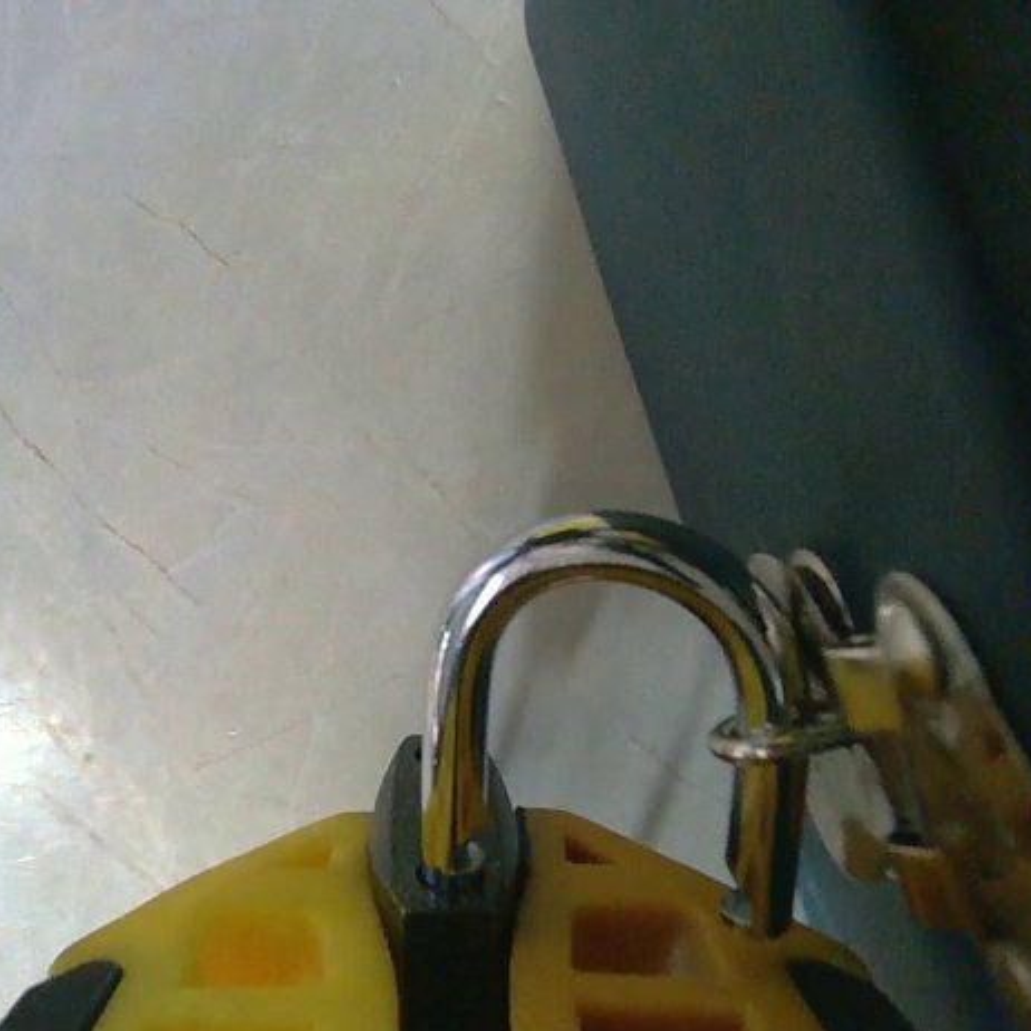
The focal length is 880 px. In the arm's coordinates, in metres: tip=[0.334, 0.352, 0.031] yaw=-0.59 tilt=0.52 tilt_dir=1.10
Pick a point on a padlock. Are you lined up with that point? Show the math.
Padlock: at (451, 904)
Spot straight below the gripper: (449, 869)
Offset right in the image ≈ 0.002 m
Offset up in the image ≈ 0.005 m (measured parallel to the ground, though from here the point appears below the landing spot)
Image right, in the arm's axes = (cos(yaw), sin(yaw)) = (cos(-0.59), sin(-0.59)) = (0.831, -0.556)
Image up, in the arm's axes = (-sin(yaw), cos(yaw)) = (0.556, 0.831)
Move = offset right × image right + offset up × image up = 0.002 × (0.831, -0.556) + 0.005 × (0.556, 0.831) = (0.004, 0.003) m
Target = tip + move = (0.334, 0.352) + (0.004, 0.003) = (0.338, 0.355) m
Length of the move = √(0.004² + 0.003²) = 0.005 m
Lined up (within 0.02 m)? 0.005 < 0.02, so yes
